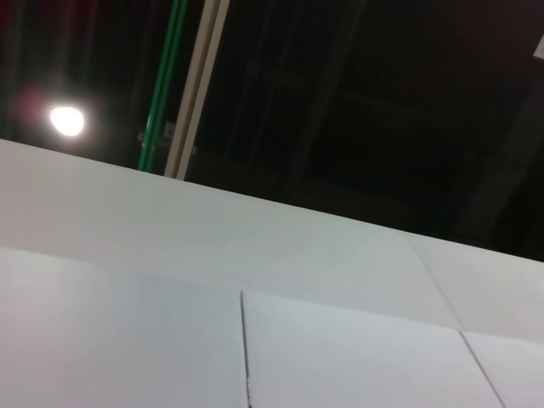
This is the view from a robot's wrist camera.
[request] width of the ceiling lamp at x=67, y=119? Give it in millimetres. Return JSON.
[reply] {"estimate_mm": 143}
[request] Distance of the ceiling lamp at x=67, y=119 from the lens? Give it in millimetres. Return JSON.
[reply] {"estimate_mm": 2266}
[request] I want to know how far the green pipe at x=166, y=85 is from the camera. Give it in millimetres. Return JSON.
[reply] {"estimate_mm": 2225}
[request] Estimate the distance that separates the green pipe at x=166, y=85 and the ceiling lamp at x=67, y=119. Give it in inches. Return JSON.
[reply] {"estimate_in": 18.2}
